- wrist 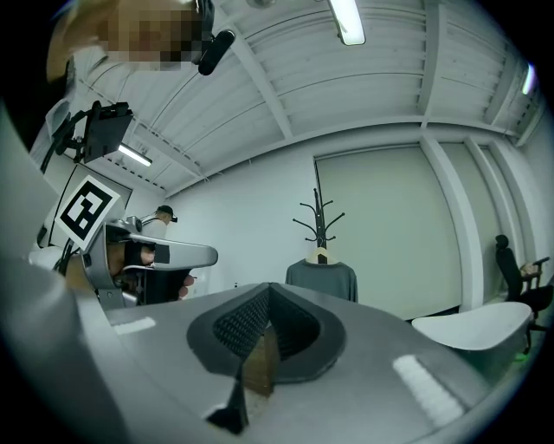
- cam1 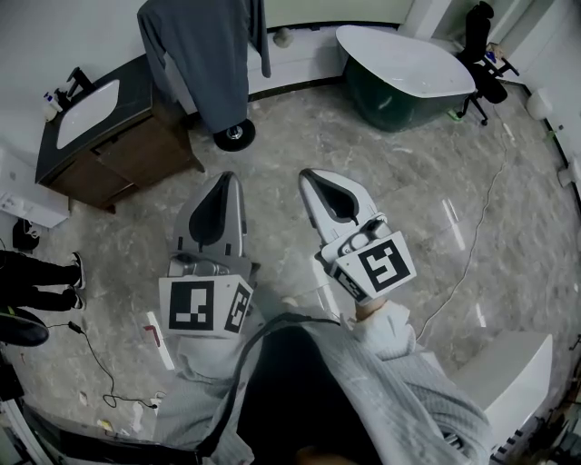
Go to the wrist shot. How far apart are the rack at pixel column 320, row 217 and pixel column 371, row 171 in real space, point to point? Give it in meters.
1.09 metres
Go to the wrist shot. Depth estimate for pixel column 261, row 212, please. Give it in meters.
1.69 metres
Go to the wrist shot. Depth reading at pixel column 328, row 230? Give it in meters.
1.38 metres
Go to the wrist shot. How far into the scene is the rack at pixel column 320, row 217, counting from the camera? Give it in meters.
1.00 metres
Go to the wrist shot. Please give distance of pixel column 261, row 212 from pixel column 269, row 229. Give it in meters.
0.26 metres
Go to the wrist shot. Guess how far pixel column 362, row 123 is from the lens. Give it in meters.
1.27 metres
